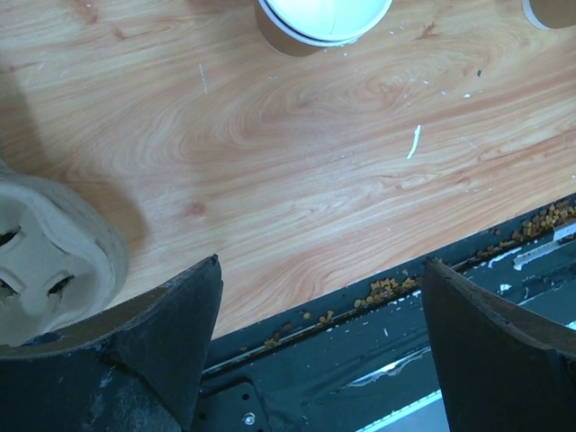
Which object has the greater depth, the grey pulp cup carrier seen at (x=8, y=261) or the surface at (x=429, y=145)? Format: JSON
=> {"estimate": "surface at (x=429, y=145)"}
Can you see whether the surface at (x=445, y=81) or the surface at (x=128, y=313) is farther from the camera? Format: JSON
=> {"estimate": "surface at (x=445, y=81)"}
For this image, is the surface at (x=166, y=112) less than 0.6 metres away from the camera? Format: JSON
=> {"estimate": true}
Which object lies further away from the lens, the surface at (x=196, y=151) or the surface at (x=144, y=384)? Format: JSON
=> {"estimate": "surface at (x=196, y=151)"}
For this image, determine the depth of the surface at (x=247, y=96). Give it in m. Format: JSON
=> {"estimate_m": 0.328}
What's the as-the-crow-flies distance from the surface at (x=429, y=145) to the grey pulp cup carrier seen at (x=8, y=261), in m? Format: JSON
=> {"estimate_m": 0.349}
